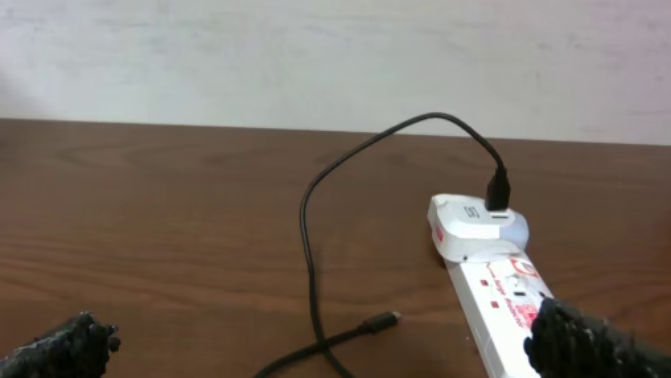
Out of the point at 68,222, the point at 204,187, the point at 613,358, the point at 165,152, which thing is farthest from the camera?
the point at 165,152

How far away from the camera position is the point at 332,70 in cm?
57.3

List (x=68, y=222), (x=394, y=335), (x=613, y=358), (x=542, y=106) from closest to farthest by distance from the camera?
1. (x=613, y=358)
2. (x=394, y=335)
3. (x=68, y=222)
4. (x=542, y=106)

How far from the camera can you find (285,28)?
545 mm

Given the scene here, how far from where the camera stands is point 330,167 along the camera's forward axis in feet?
1.621

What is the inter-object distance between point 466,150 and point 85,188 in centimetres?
46.5

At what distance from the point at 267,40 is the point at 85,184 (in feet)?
0.926

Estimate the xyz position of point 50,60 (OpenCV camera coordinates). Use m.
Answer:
(-0.386, -0.175, 0.552)

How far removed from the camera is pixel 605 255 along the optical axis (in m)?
0.401

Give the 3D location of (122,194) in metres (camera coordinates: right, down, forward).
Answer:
(-0.226, 0.006, 0.437)

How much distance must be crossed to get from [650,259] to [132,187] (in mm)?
508

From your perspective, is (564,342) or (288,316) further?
(288,316)

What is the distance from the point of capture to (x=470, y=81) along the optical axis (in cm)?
59.0

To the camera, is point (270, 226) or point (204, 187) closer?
point (270, 226)

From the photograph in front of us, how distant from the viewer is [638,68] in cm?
59.0

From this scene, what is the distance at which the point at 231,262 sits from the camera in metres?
0.359

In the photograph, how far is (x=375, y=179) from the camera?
0.497 m

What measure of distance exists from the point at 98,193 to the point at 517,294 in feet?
1.324

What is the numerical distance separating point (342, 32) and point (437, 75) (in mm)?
141

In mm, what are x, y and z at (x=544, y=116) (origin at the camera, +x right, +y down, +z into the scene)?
(291, -101, 619)

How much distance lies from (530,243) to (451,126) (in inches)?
9.95

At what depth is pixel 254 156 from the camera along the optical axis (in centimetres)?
53.0

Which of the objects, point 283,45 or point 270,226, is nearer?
point 270,226
